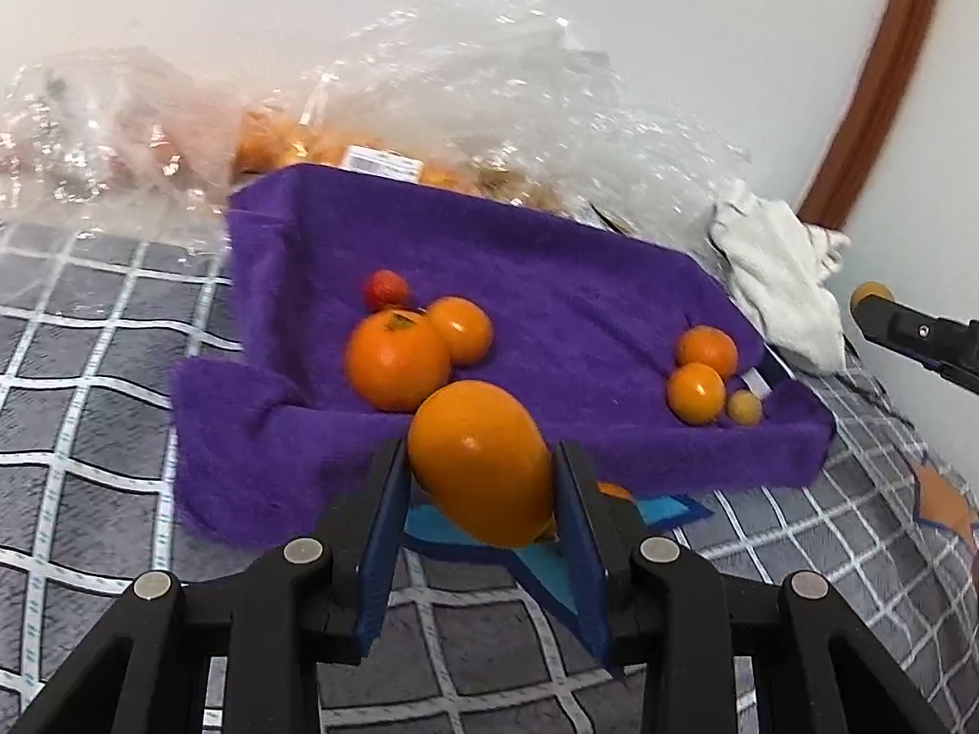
> If a robot cleared objects in order of distance from the camera, farthest first, would the red fruit seen at (x=388, y=289) be cleared before the large oval orange fruit seen at (x=480, y=457)?
Yes.
> If depth is the z coordinate along the optical axis, pointing away from the lens, is the depth of the red fruit seen at (x=388, y=289) lower than that of the large oval orange fruit seen at (x=480, y=457)?
No.
